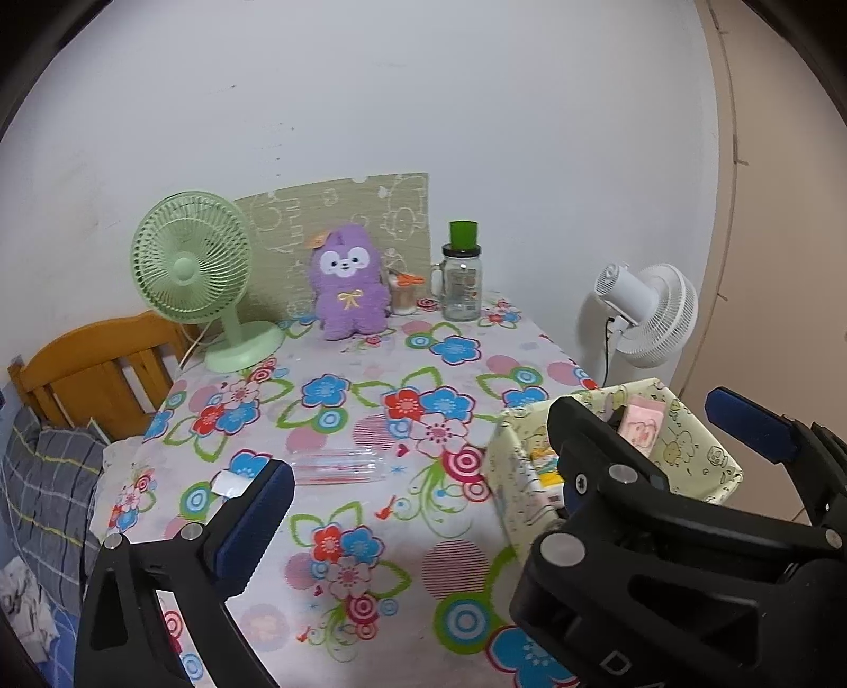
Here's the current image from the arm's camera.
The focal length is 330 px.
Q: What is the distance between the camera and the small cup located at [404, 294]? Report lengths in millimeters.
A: 635 mm
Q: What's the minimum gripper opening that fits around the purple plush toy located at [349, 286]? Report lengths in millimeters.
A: 134 mm
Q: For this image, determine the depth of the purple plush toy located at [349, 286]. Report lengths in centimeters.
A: 56.1 cm
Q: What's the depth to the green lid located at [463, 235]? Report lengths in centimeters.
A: 54.6 cm
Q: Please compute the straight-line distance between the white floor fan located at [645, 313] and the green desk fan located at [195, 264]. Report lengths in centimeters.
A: 93.0 cm
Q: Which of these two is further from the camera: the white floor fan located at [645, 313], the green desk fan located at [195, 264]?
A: the white floor fan
